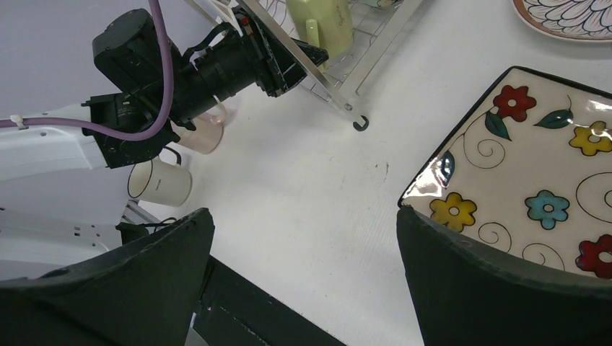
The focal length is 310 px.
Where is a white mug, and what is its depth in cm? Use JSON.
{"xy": [160, 179], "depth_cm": 60.7}
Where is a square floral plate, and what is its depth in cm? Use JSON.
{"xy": [511, 184], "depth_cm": 32.9}
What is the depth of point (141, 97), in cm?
32.0
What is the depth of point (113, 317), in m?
0.073
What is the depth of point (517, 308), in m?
0.064
